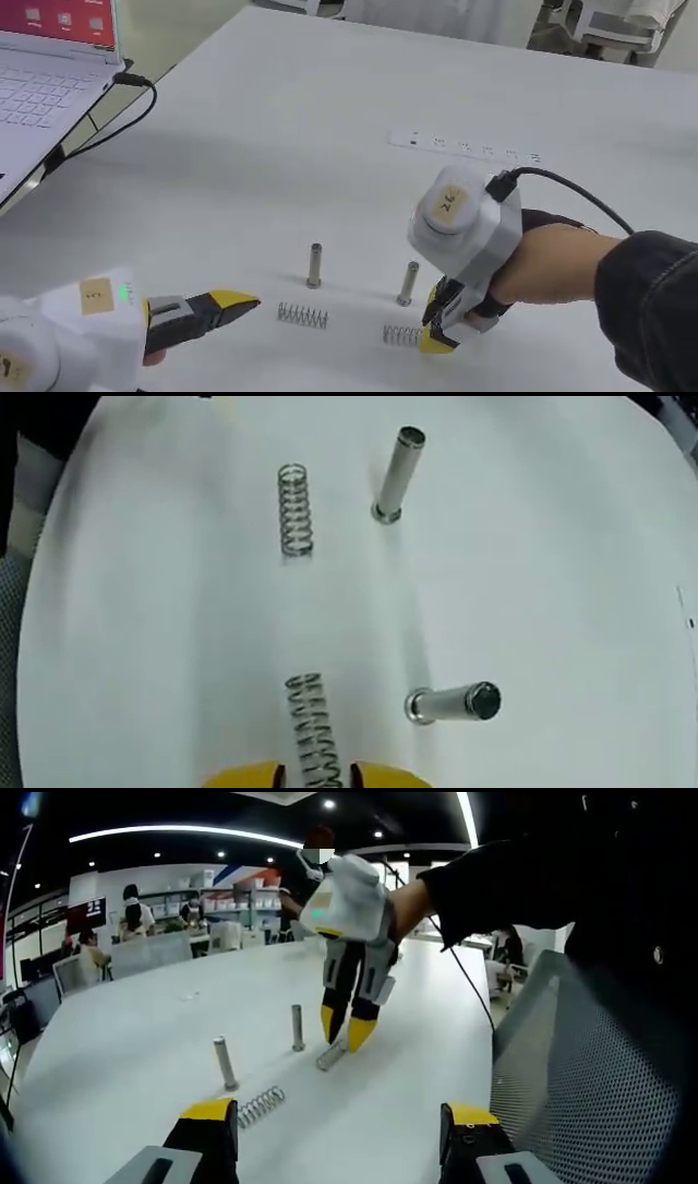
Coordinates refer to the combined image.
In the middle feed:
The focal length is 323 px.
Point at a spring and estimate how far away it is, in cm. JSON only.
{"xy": [312, 728], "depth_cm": 13.1}
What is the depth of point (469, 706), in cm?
8.0
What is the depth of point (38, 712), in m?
0.13
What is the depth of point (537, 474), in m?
0.18
